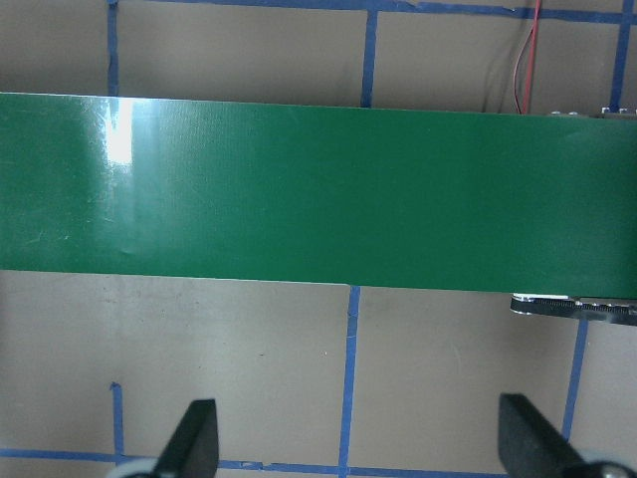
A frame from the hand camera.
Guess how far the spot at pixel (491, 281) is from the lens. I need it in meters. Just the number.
0.395

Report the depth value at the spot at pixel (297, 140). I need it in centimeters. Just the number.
37.6

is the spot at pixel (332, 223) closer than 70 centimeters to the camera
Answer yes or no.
yes

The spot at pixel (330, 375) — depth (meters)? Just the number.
0.488

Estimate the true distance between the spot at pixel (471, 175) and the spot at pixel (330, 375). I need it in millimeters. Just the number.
251

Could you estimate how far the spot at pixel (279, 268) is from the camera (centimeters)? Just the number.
39.3

